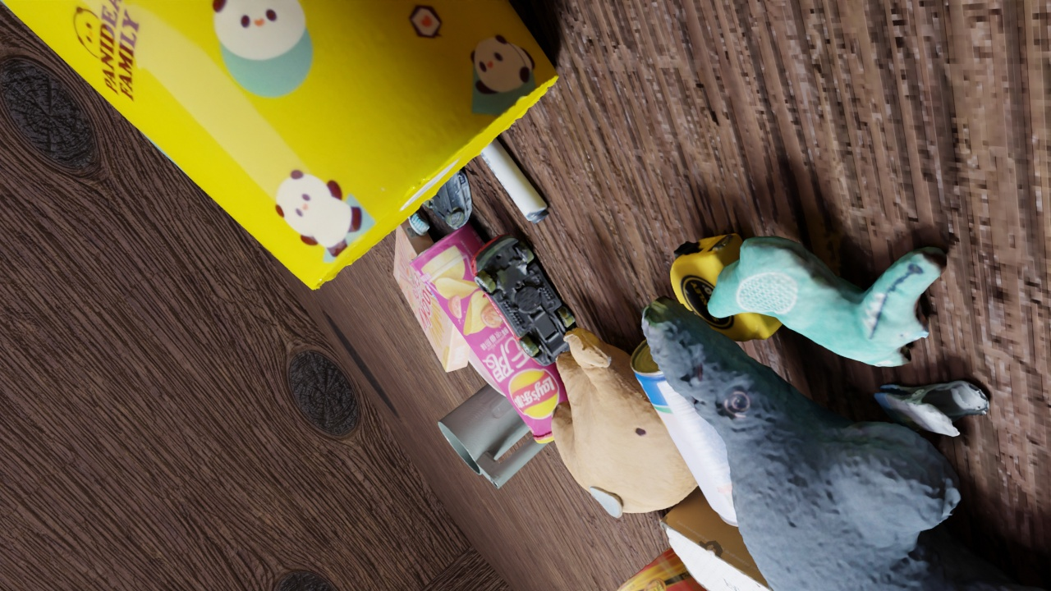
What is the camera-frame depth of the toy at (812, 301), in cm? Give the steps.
Edge pixels: (717, 279), (928, 332)
Actual span parallel to the image plane ≈ 9.6 cm
Span in pixels = √((928 - 717)² + (332 - 279)²) = 218 px
Focal length ≈ 750 px
Distance from the camera = focal length · actual span / span in pixels = 750 · 9.6 / 218 = 33.0 cm
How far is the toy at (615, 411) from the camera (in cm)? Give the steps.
Edge pixels: (567, 333), (660, 510)
Actual span parallel to the image plane ≈ 15.3 cm
Span in pixels = √((660 - 567)² + (510 - 333)²) = 200 px
Distance from the camera = focal length · actual span / span in pixels = 750 · 15.3 / 200 = 57.4 cm
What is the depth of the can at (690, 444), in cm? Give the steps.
Edge pixels: (636, 347), (737, 522)
Actual span parallel to the image plane ≈ 13.1 cm
Span in pixels = √((737 - 636)² + (522 - 347)²) = 202 px
Distance from the camera = focal length · actual span / span in pixels = 750 · 13.1 / 202 = 48.6 cm
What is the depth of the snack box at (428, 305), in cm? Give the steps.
Edge pixels: (402, 224), (451, 371)
Actual span parallel to the image plane ≈ 16.6 cm
Span in pixels = √((451 - 402)² + (371 - 224)²) = 155 px
Distance from the camera = focal length · actual span / span in pixels = 750 · 16.6 / 155 = 80.3 cm
